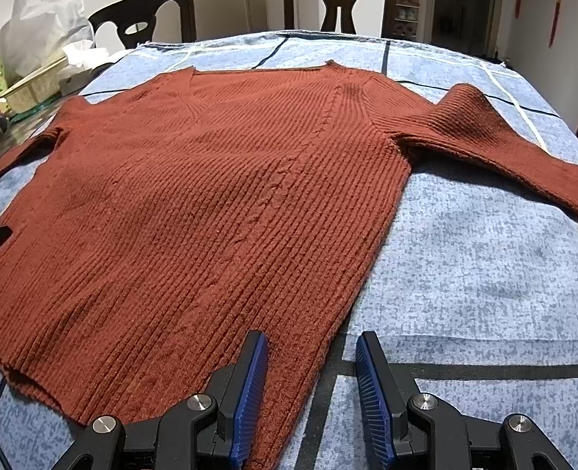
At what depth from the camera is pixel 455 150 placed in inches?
7.25

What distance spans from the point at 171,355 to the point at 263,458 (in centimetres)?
5.6

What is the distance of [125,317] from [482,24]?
3929mm

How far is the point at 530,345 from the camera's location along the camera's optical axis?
0.107m

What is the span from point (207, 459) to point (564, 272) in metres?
0.190

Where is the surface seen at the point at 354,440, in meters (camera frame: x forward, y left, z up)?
(0.096, -0.023, -0.073)

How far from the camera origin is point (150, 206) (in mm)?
178

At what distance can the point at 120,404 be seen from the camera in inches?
4.17

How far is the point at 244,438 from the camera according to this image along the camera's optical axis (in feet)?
0.233

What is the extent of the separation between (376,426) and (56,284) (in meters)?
0.177

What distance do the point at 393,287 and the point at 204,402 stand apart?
0.318 ft

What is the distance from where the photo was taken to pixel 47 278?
15.5 centimetres

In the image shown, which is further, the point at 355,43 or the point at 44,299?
the point at 355,43

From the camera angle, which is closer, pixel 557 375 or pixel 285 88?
pixel 557 375

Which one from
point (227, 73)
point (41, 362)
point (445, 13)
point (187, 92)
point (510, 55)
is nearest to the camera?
point (41, 362)

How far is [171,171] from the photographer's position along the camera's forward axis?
7.73 inches

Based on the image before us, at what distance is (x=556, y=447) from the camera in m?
0.072

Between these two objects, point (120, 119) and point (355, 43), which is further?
point (355, 43)

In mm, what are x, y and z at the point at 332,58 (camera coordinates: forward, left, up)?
(390, -56, 242)

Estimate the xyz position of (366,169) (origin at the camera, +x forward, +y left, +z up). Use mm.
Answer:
(190, -47, 40)

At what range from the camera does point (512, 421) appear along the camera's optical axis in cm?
5.8

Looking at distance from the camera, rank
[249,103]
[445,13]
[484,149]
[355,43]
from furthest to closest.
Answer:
1. [445,13]
2. [355,43]
3. [249,103]
4. [484,149]

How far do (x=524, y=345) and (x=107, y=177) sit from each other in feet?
0.880
